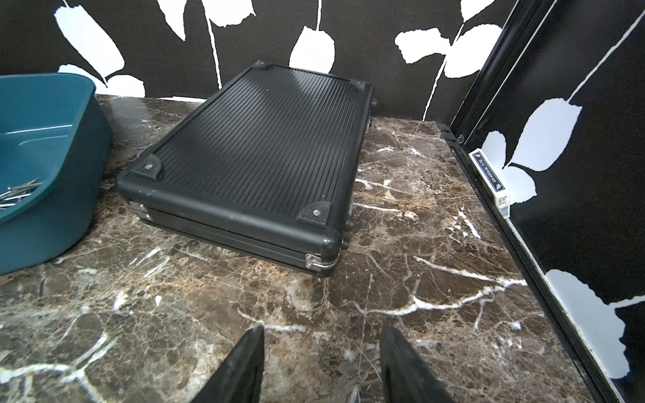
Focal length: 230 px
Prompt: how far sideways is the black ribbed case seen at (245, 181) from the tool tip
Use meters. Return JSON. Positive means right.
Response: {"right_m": -0.069}

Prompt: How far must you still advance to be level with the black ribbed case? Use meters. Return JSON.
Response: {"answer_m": 0.132}

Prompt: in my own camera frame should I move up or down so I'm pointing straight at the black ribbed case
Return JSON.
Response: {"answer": "up"}

